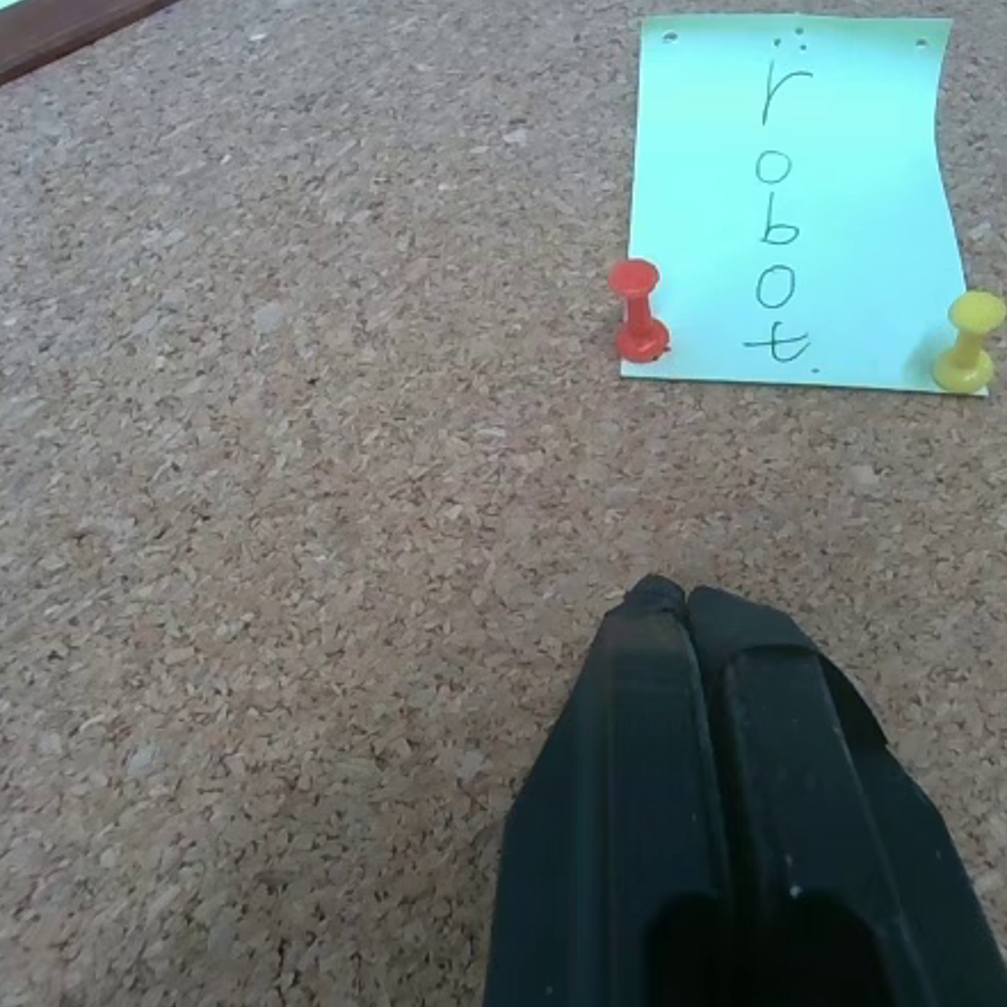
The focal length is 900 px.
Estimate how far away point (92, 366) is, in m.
0.127
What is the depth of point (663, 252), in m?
0.139
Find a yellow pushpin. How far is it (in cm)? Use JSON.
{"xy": [971, 341], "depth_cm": 11.8}
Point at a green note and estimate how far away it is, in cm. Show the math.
Pixel: (795, 208)
Edges: (633, 190), (948, 207)
Apparent size = √((948 − 633)² + (207 − 190)²) = 315 px
Actual size ≈ 5.1 cm
Distance = focal length × actual size ÷ apparent size = 900 × 5.1 ÷ 315 = 14.6 cm
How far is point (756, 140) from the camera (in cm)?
15.3
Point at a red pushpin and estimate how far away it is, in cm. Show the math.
Pixel: (633, 311)
Edges: (633, 258), (645, 362)
Apparent size = √((645 − 633)² + (362 − 258)²) = 105 px
Actual size ≈ 1.5 cm
Distance = focal length × actual size ÷ apparent size = 900 × 1.5 ÷ 105 = 12.9 cm
